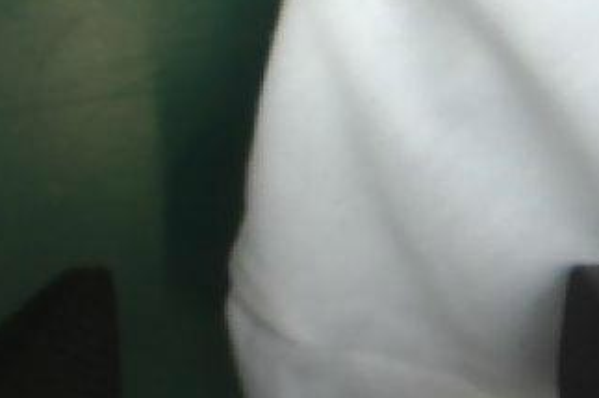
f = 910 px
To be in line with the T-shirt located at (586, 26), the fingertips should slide 3 cm to the right.
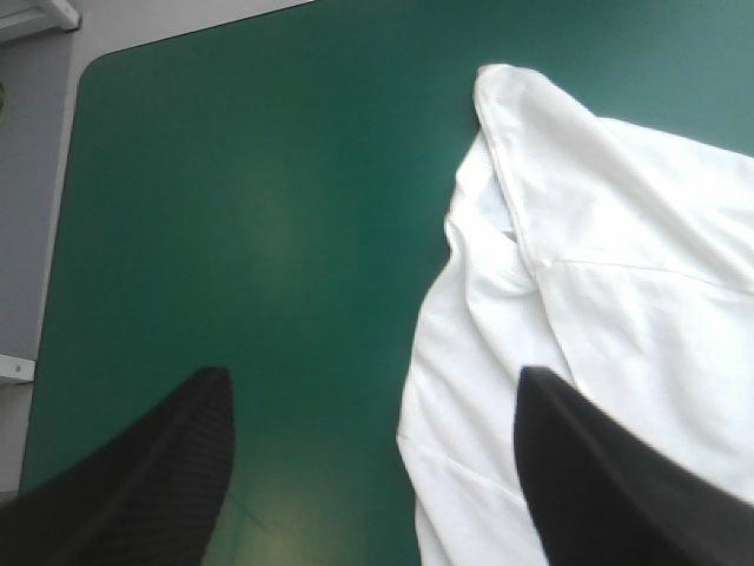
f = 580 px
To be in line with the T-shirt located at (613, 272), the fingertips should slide 16 cm to the right.
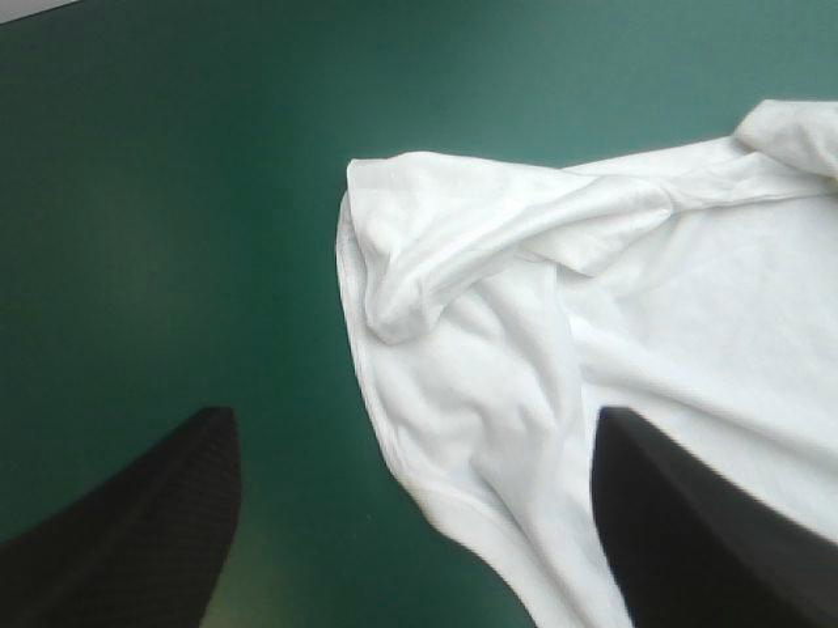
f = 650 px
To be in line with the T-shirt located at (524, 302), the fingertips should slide 6 cm to the right.
